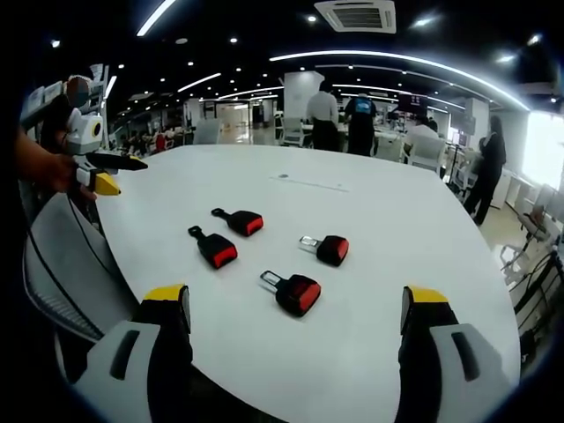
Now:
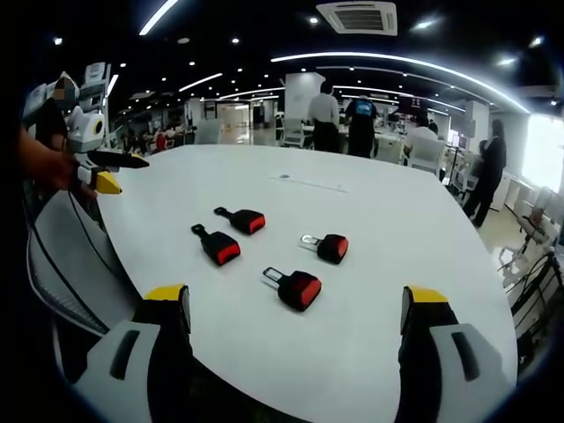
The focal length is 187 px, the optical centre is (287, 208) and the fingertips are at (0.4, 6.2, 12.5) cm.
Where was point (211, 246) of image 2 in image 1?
[208, 248]
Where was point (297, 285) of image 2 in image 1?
[295, 290]
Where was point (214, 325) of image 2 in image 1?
[213, 327]
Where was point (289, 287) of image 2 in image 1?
[287, 292]
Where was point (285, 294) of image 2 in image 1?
[283, 299]
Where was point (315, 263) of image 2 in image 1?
[314, 265]
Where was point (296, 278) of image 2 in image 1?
[294, 281]
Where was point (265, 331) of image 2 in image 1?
[263, 337]
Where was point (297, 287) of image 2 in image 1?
[295, 292]
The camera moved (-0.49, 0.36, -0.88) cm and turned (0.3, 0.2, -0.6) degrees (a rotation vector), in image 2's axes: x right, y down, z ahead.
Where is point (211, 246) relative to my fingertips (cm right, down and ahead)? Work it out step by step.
Match in image 1: (208, 248)
Lens distortion: small
Without the rotation = (208, 248) rotated by (-0.3, -0.2, 0.6) degrees = (207, 248)
Shift in x = 207 - 211 = -4 px, too small to triangulate
Estimated depth: about 31.8 cm
Right of the camera: about -13.9 cm
Down from the camera: about 6.9 cm
Offset = (right, down, depth) - fingertips = (-13.9, 6.9, 31.8) - (0.4, 6.2, 12.5) = (-14.3, 0.7, 19.3) cm
Would closing now pinch that exact spot? no
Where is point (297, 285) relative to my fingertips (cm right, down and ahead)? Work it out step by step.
Match in image 1: (295, 290)
Lens distortion: small
Without the rotation = (295, 290) rotated by (-0.3, -0.2, 0.6) degrees = (293, 291)
Shift in y = 291 - 285 = 6 px, too small to triangulate
Estimated depth: about 24.8 cm
Right of the camera: about 1.4 cm
Down from the camera: about 10.9 cm
Offset = (right, down, depth) - fingertips = (1.4, 10.9, 24.8) - (0.4, 6.2, 12.5) = (1.0, 4.7, 12.3) cm
Would closing now pinch that exact spot? no
